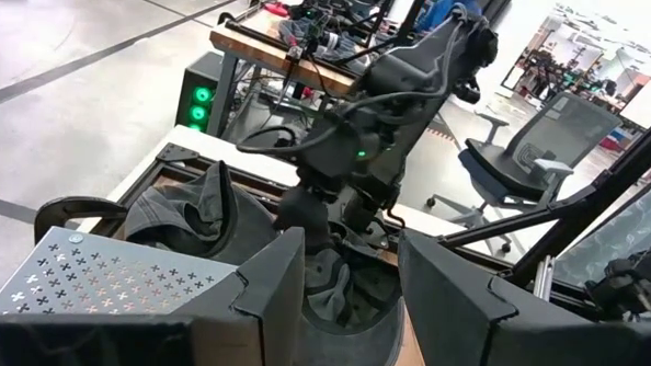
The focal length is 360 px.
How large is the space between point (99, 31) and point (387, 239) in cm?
348.2

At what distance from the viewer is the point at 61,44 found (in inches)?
104.24

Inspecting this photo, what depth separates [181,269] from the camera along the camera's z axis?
0.329 meters

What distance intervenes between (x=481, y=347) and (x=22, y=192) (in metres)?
1.939

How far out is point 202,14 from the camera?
182.19 inches

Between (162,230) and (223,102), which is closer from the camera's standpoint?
(162,230)

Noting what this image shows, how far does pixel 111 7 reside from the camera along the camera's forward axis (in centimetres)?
364.1

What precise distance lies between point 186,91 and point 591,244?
309.0cm

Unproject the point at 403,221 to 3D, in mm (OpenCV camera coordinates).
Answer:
(164, 82, 745)

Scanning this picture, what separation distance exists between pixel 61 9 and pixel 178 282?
395.8 cm

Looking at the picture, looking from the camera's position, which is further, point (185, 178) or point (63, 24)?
point (63, 24)

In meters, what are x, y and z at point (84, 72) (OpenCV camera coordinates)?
(-1.682, -0.770, 2.450)

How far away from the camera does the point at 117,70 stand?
2663 millimetres

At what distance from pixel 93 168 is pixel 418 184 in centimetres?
236.5

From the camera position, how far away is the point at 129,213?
18.24 inches

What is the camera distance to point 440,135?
434.2cm

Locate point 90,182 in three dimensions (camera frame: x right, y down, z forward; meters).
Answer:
(-1.128, -0.003, 1.676)

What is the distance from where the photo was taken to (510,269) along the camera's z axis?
76.4cm

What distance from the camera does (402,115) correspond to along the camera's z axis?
39.9cm

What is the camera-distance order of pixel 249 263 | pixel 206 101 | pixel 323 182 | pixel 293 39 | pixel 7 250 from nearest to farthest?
pixel 249 263, pixel 323 182, pixel 7 250, pixel 293 39, pixel 206 101

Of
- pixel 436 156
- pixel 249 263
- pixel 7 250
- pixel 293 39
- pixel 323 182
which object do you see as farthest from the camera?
pixel 436 156

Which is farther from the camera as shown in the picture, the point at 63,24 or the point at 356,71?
the point at 63,24

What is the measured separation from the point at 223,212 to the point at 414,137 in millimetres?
328
